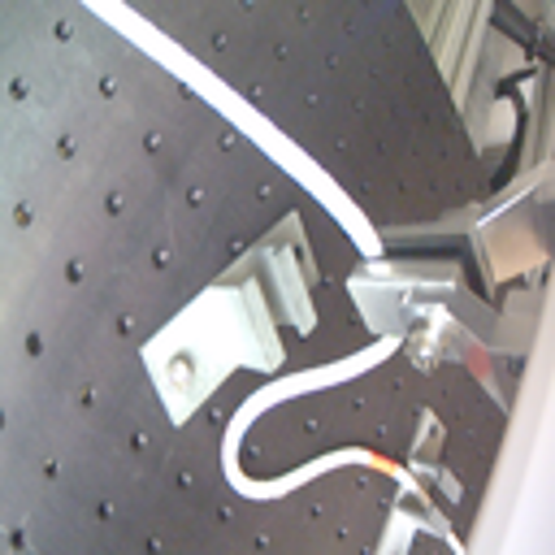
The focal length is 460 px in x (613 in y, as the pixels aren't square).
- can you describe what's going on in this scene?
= a white cable comes in from the top left, passes through a metal gripper and curves round in a loop below it. a pale metal bracket with a slot is fixed to a dark board full of small holes, and another metal holder sits near the bottom right.
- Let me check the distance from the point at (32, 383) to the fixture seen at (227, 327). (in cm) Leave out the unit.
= 7.9
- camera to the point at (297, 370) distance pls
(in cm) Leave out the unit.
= 21.7
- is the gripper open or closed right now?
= it looks closed, with the white cable running through the metal jaws.
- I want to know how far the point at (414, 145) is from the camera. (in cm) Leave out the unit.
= 27.6
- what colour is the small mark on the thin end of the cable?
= orange-red
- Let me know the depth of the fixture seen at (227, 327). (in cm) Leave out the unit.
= 18.7
